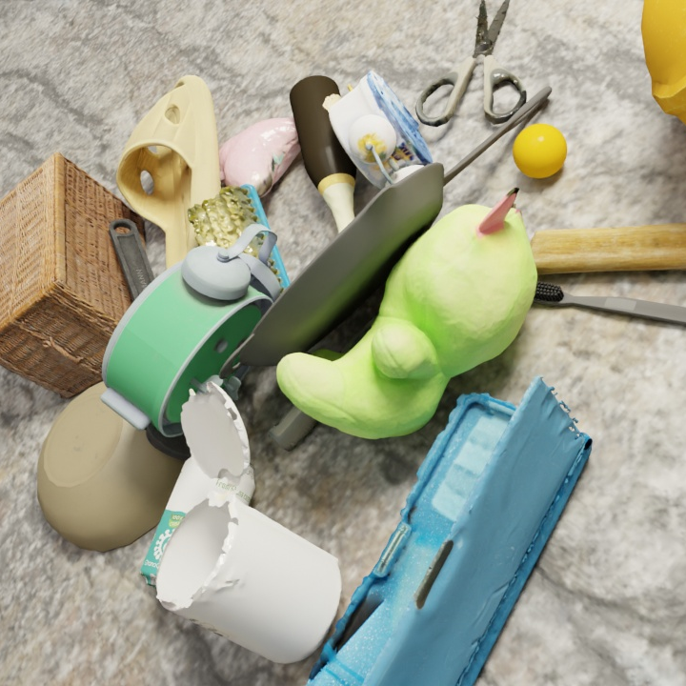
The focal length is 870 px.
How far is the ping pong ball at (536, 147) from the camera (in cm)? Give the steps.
Opposite edges: (540, 123), (540, 179)
Actual size ~ 4.2 cm
Size in pixels = 179 - 123 = 56 px
Distance from the camera = focal length * actual size / size in pixels = 870 * 4.2 / 56 = 65.2 cm
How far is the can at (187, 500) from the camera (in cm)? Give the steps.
Opposite edges: (198, 466), (148, 585)
Actual size ~ 9.3 cm
Size in pixels = sqrt((198 - 148)**2 + (585 - 466)**2) = 129 px
Distance from the camera = focal length * actual size / size in pixels = 870 * 9.3 / 129 = 62.7 cm
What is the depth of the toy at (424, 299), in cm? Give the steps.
Opposite edges: (284, 395), (516, 189)
Actual size ~ 20.6 cm
Size in pixels = sqrt((516 - 284)**2 + (395 - 189)**2) = 310 px
Distance from the camera = focal length * actual size / size in pixels = 870 * 20.6 / 310 = 57.8 cm
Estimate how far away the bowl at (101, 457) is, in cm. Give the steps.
Opposite edges: (53, 422), (157, 524)
Actual size ~ 11.9 cm
Size in pixels = sqrt((157 - 53)**2 + (524 - 422)**2) = 146 px
Distance from the camera = focal length * actual size / size in pixels = 870 * 11.9 / 146 = 70.9 cm
